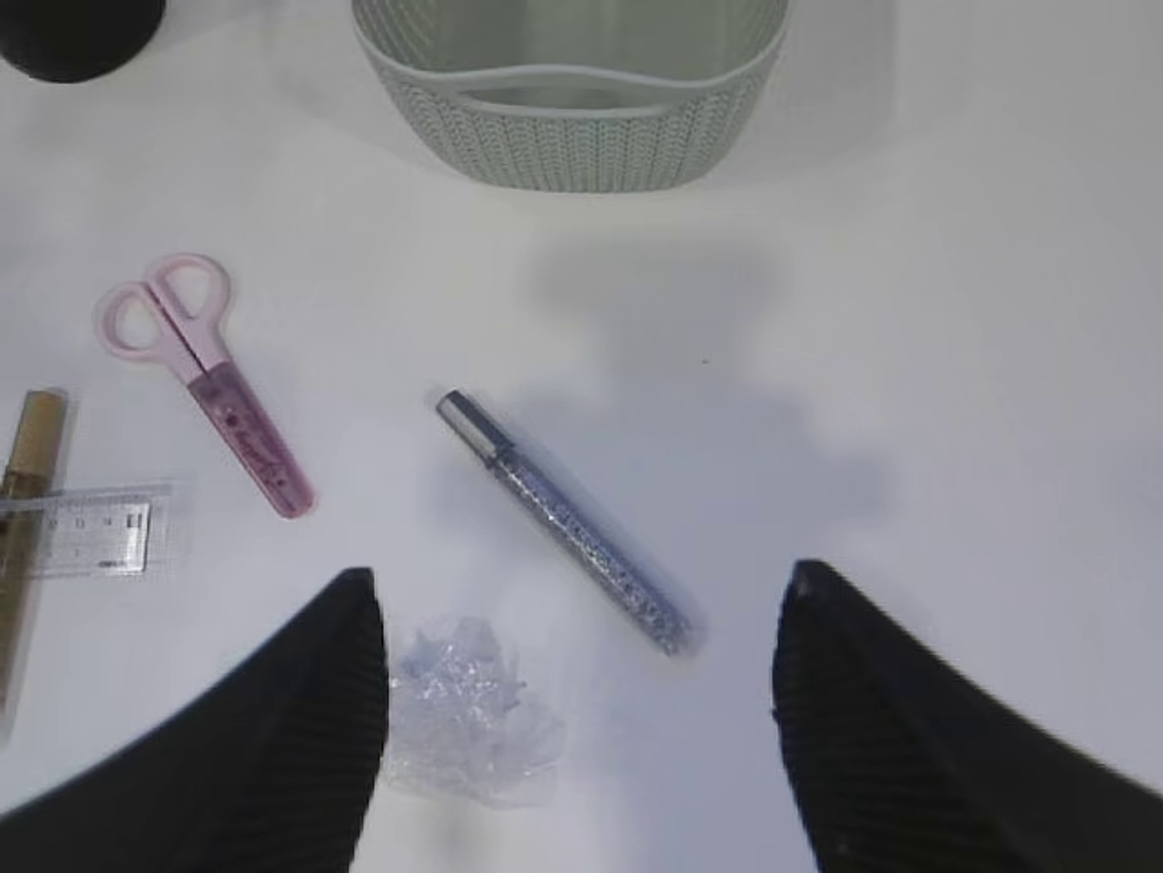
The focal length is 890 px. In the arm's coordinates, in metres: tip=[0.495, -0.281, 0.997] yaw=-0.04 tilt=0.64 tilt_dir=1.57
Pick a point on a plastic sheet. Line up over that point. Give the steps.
Plastic sheet: at (464, 712)
Spot straight below the gripper: (582, 595)
Offset right in the image: about -0.042 m
Offset up in the image: about -0.040 m
Image right, in the arm's axes = (cos(yaw), sin(yaw)) = (cos(-0.04), sin(-0.04)) = (0.999, -0.040)
Image up, in the arm's axes = (-sin(yaw), cos(yaw)) = (0.040, 0.999)
Move = offset right * image right + offset up * image up = -0.042 * (0.999, -0.040) + (-0.040) * (0.040, 0.999) = (-0.044, -0.038) m
Target = tip + move = (0.495, -0.281) + (-0.044, -0.038) = (0.451, -0.319) m
Distance to move = sqrt((-0.044)^2 + (-0.038)^2) = 0.058 m
Already lined up (within 0.02 m)? 0.058 >= 0.02, so no
